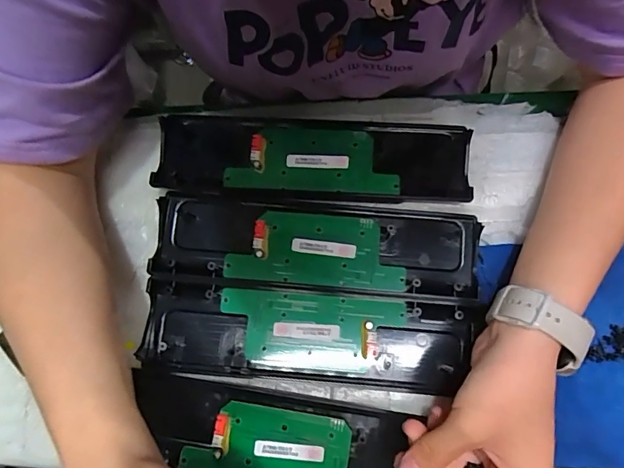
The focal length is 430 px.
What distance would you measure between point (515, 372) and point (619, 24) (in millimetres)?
224

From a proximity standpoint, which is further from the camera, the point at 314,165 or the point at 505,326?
the point at 314,165

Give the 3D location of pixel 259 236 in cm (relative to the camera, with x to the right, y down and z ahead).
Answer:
(-4.0, 0.2, 33.0)

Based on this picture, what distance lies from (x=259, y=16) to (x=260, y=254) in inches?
6.30

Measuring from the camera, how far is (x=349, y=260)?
33.1 cm

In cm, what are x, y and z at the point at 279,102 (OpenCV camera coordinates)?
(-2.8, -11.5, 38.0)

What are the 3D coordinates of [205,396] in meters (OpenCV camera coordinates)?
(-0.080, 0.121, 0.325)

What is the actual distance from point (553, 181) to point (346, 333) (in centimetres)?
18.7

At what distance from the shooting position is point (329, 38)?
289 mm

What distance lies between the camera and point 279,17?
0.859ft

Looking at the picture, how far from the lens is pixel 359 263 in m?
0.33

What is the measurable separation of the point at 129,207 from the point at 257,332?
5.76 inches

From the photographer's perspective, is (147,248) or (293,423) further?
(147,248)

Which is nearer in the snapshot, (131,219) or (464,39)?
(464,39)

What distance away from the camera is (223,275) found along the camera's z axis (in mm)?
330

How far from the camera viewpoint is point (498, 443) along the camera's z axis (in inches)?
9.28

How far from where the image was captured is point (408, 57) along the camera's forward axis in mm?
305

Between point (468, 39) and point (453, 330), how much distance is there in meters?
0.21

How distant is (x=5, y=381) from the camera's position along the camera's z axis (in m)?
0.33

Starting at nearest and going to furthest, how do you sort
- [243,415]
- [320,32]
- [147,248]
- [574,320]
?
[574,320] < [320,32] < [243,415] < [147,248]

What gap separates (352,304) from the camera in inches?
12.75

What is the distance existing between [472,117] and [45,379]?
1.144ft

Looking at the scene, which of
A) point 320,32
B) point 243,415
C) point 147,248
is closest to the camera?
point 320,32
